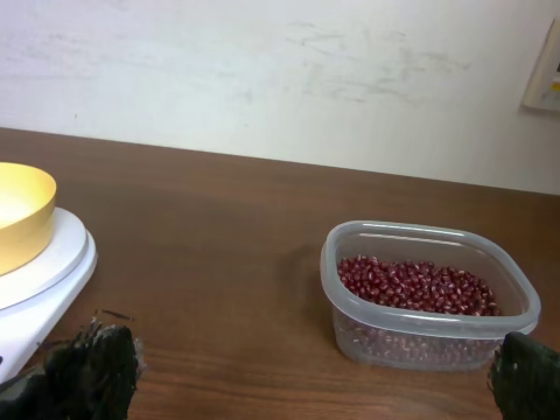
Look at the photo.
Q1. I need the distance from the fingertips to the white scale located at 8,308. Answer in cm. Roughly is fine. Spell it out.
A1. twenty-eight centimetres

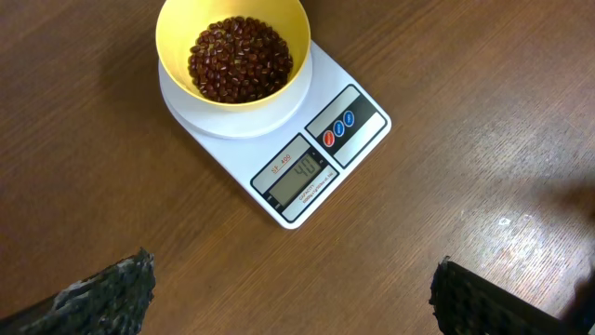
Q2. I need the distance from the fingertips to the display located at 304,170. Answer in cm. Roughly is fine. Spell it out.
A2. nineteen centimetres

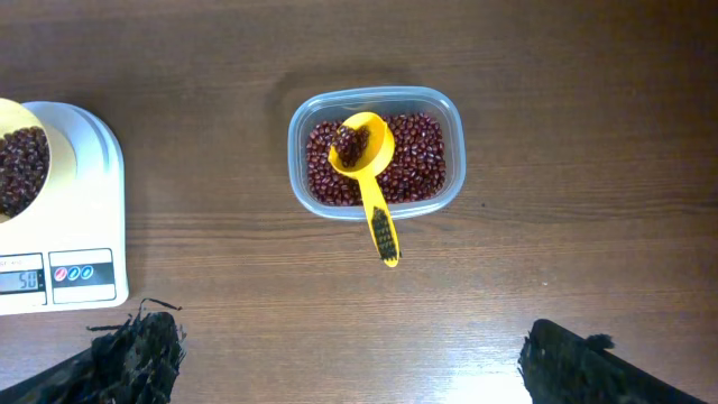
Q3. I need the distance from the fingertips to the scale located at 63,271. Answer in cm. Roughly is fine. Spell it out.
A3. forty-two centimetres

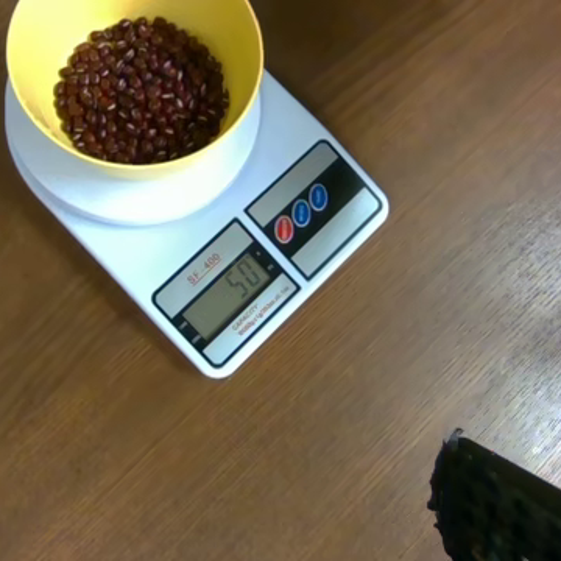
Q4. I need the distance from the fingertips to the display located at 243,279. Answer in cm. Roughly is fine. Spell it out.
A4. twenty centimetres

